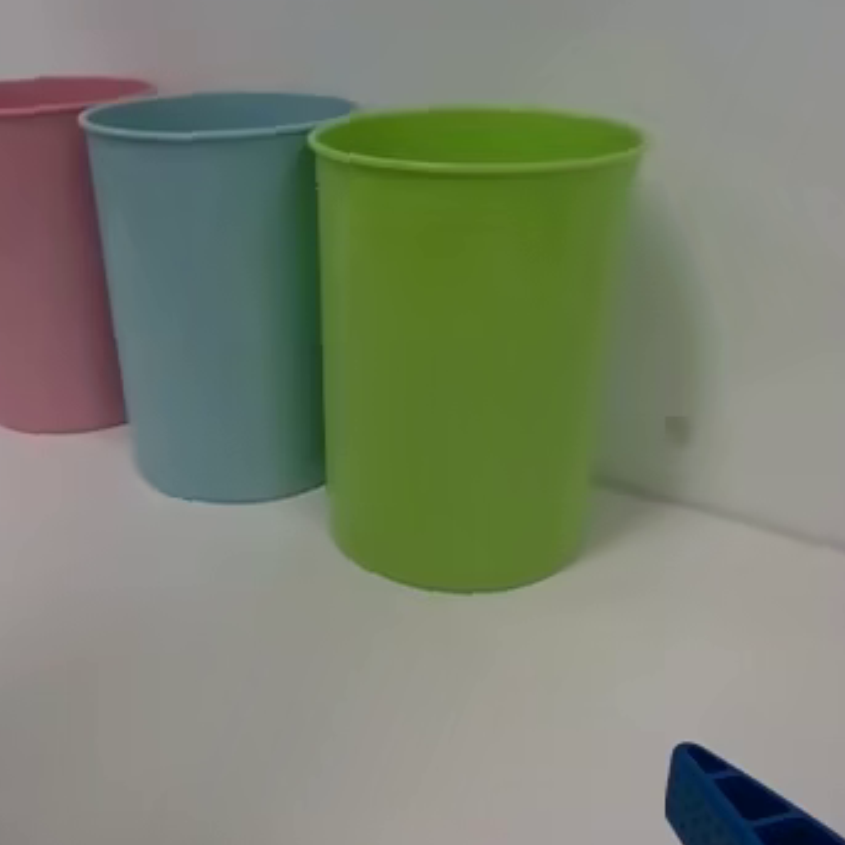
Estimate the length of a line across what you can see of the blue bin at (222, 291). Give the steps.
Actual size ≈ 26.5 cm
Opposite edges: (203, 501), (217, 94)
Apparent size = √((217 - 203)² + (501 - 94)²) = 407 px
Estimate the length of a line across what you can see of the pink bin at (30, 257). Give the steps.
Actual size ≈ 26.4 cm
Opposite edges: (33, 80), (33, 432)
Apparent size = 432 - 80 = 352 px
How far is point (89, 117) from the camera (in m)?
0.564
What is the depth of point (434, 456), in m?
0.482
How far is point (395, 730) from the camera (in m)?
0.431
